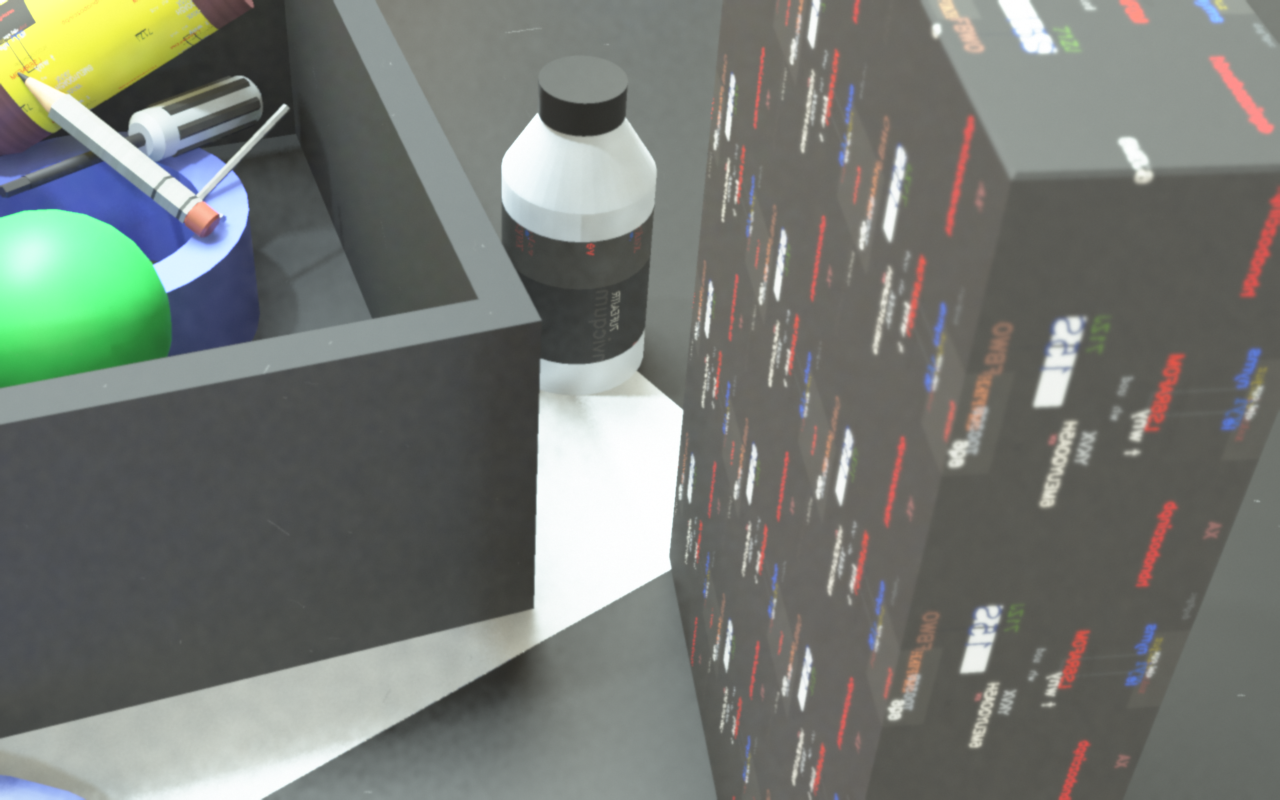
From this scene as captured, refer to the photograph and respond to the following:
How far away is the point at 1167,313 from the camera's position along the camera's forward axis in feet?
0.89

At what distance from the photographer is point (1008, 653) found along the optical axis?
32.3 centimetres

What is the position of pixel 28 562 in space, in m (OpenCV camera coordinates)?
(-0.166, 0.044, 0.479)

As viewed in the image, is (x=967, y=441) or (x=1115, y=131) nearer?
(x=1115, y=131)

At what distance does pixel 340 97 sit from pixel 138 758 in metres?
0.25

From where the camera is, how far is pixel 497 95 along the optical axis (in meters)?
0.80

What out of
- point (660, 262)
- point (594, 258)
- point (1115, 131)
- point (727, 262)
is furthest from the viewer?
point (660, 262)

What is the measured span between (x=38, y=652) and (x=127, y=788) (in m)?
0.05

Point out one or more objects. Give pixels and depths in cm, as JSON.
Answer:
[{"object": "hex key", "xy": [244, 151], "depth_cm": 64.4}, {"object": "pencil", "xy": [125, 158], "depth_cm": 61.4}]

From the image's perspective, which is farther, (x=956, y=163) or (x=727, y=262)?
(x=727, y=262)

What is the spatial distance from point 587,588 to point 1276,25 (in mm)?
521

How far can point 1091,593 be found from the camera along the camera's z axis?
314mm

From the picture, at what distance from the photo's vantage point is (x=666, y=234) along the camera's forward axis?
72.5 cm

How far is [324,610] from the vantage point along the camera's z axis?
534 millimetres

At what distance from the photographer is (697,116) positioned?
79.3 cm

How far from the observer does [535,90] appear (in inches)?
31.57

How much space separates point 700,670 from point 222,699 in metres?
0.14

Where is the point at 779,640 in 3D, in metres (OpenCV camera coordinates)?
(0.033, 0.057, 0.420)
